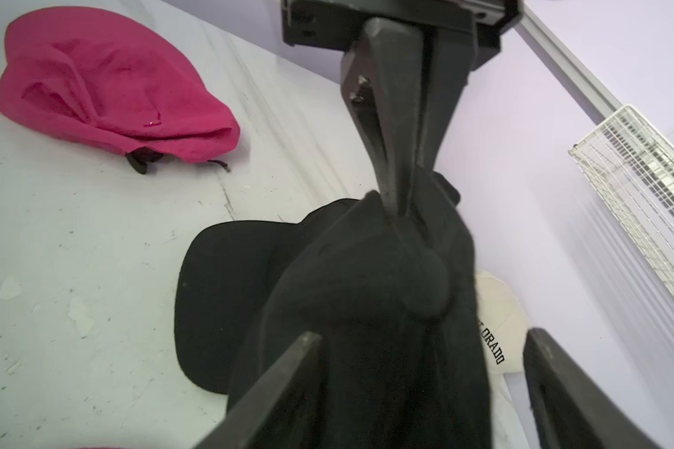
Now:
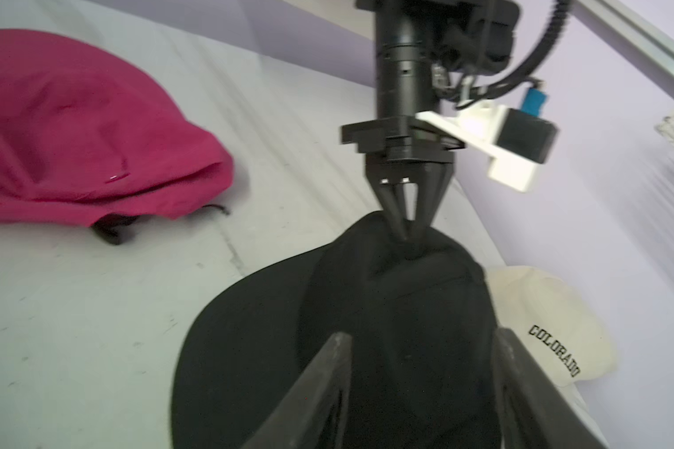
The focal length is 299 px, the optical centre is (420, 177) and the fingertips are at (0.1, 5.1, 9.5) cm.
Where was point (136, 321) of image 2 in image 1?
[148, 228]
